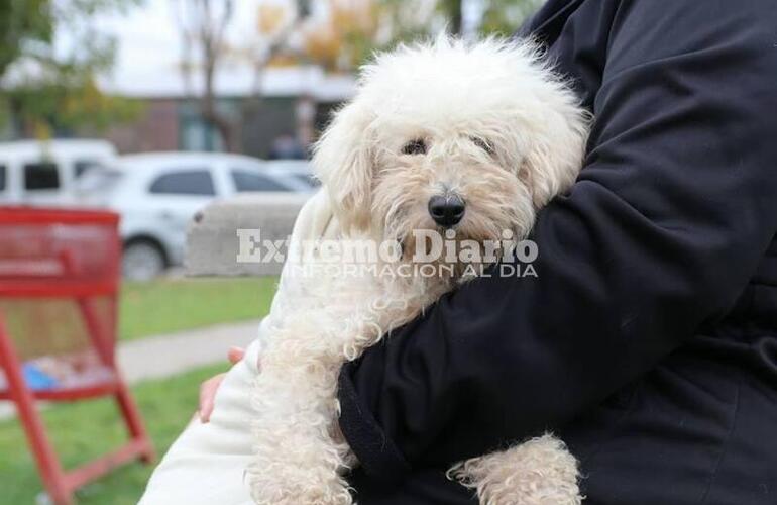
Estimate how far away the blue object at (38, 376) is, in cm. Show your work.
Endpoints: (23, 364), (56, 386)
Physical span ≈ 21.0 cm
Apparent span = √((56 − 23)² + (386 − 364)²) = 40 px
Focal length ≈ 960 px
Depth = focal length × physical span / apparent span = 960 × 21.0 / 40 = 504.0 cm
